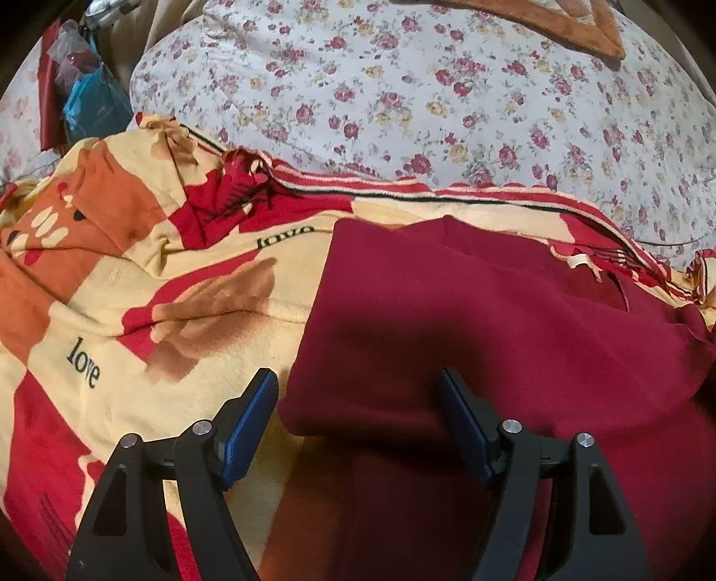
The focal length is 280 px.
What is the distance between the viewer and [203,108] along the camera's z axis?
1.014ft

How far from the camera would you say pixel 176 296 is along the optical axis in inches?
7.50

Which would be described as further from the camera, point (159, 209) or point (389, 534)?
point (159, 209)

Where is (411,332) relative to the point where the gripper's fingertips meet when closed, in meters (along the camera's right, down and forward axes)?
(0.026, -0.019, 0.001)

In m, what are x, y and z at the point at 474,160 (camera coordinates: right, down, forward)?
(0.138, -0.166, 0.277)

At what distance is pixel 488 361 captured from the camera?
0.398 feet

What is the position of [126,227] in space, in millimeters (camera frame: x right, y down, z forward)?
(-240, -75, 202)

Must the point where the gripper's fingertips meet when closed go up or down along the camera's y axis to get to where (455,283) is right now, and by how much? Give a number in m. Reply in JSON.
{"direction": "up", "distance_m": 0.044}

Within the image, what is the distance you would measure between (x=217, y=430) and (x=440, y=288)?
12.8 cm

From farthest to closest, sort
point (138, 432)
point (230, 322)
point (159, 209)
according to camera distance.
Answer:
point (159, 209), point (230, 322), point (138, 432)

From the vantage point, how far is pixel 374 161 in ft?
0.990

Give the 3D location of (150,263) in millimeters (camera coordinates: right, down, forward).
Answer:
(-204, -36, 212)

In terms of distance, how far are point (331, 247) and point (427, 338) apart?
0.277ft

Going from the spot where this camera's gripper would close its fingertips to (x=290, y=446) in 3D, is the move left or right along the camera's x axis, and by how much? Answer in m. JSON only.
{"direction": "left", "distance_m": 0.030}

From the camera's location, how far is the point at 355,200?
0.292m

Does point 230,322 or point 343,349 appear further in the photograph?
point 230,322

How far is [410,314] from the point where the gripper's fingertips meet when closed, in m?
0.039

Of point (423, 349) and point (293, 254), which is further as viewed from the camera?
point (293, 254)

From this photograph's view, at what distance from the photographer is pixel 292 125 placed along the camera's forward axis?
30.2cm

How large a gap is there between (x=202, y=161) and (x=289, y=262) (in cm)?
22.8

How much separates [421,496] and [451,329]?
8.1 cm

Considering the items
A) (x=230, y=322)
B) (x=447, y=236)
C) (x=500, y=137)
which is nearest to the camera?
(x=230, y=322)

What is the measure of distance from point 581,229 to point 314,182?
0.347 meters

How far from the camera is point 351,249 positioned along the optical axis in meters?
0.169

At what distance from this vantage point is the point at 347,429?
3.99 inches

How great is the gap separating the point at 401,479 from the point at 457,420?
0.114 feet

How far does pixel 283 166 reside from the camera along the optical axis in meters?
0.287
